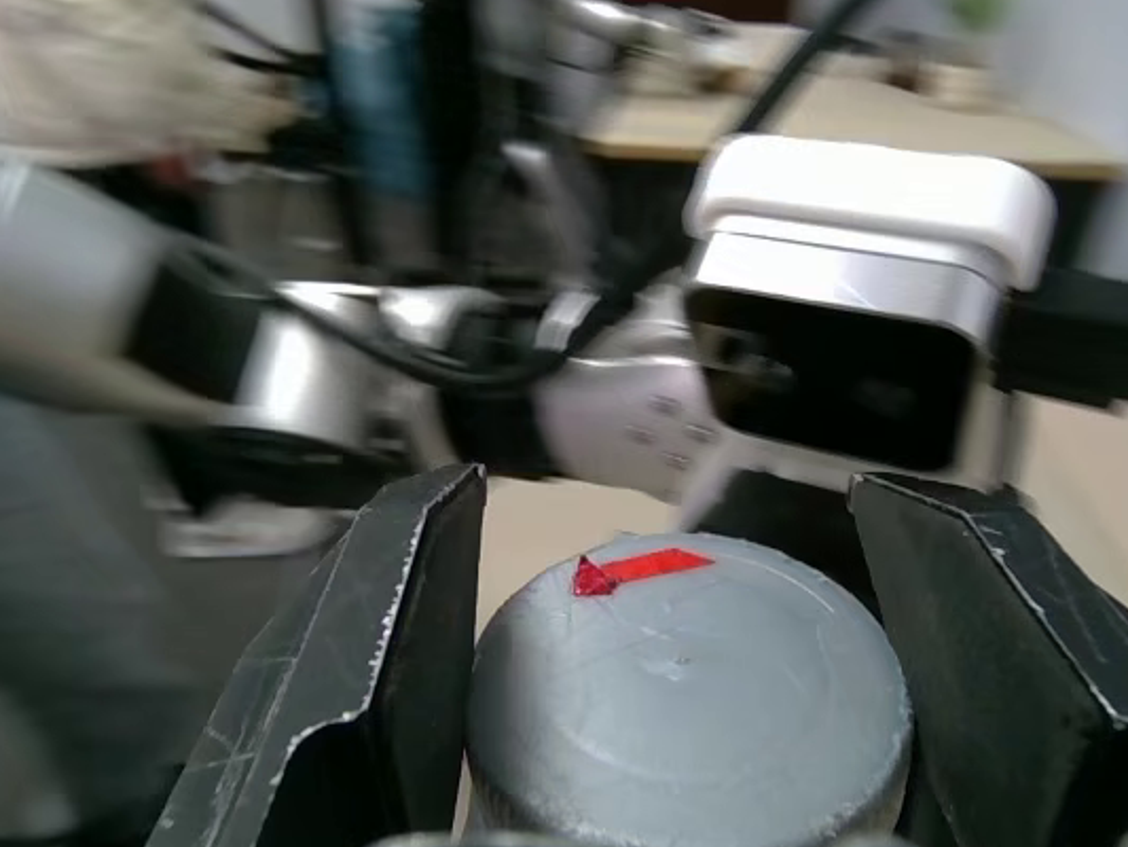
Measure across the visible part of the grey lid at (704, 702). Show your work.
Real size ≈ 4.3 cm
Edge pixels: (474, 673), (910, 728)
Apparent size = √((910 − 474)² + (728 − 673)²) = 439 px
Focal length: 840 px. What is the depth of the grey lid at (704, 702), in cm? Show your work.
Depth = focal length × real size / apparent size = 840 × 4.3 / 439 = 8.2 cm
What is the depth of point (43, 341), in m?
0.231
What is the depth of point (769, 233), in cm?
12.3
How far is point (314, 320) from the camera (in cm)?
25.8
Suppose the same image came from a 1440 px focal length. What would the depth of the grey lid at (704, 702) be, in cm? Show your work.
Depth = focal length × real size / apparent size = 1440 × 4.3 / 439 = 14.1 cm
